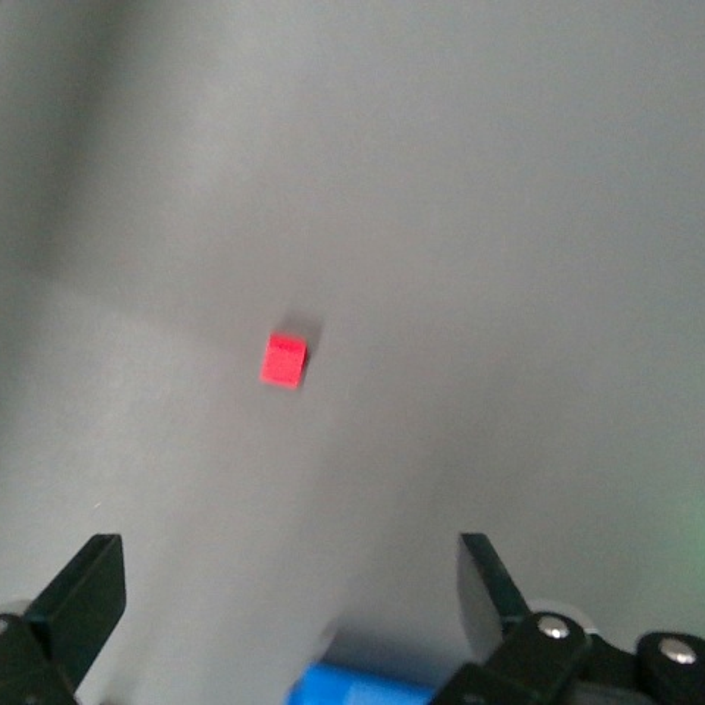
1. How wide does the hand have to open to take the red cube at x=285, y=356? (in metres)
0.037m
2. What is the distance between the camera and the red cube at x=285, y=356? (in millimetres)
536mm
